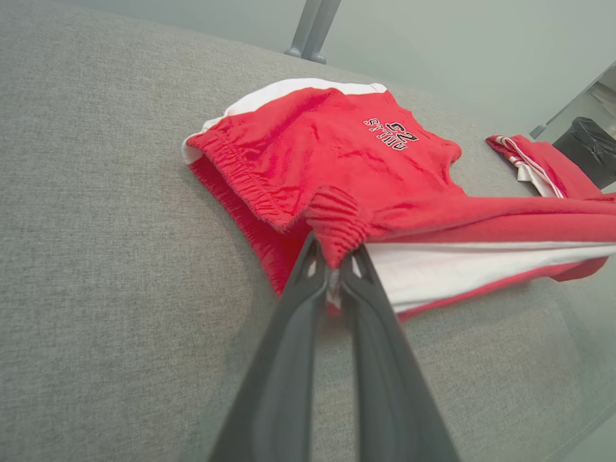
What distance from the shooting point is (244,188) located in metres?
0.208

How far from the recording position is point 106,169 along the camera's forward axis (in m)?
0.202

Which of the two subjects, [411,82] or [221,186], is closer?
[221,186]

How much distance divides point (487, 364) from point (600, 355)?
7.49 inches

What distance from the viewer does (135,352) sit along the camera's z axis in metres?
0.160

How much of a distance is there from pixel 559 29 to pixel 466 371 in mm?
1020

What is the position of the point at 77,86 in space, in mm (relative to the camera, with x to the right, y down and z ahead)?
(-170, -106, 229)

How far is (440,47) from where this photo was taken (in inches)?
29.34

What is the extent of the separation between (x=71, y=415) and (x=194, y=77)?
0.263 m

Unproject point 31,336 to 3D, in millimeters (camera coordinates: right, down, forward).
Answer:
(-128, 49, 148)

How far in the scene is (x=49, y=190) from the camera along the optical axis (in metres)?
0.183

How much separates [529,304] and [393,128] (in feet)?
0.756

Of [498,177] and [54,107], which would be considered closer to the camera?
[54,107]

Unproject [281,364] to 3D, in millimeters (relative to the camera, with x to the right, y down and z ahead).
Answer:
(-5, 26, 62)

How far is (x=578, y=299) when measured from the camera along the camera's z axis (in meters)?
0.332

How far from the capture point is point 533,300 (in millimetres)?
296

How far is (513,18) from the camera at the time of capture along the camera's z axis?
717mm

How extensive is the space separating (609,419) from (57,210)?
0.495 m

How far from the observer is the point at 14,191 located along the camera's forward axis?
0.175 m

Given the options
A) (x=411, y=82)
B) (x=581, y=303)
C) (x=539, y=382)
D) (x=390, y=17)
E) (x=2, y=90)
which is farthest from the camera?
(x=411, y=82)

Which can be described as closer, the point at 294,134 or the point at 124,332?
the point at 124,332

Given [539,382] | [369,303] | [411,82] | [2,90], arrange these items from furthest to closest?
[411,82], [539,382], [2,90], [369,303]

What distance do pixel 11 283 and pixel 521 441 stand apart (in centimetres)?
34.4
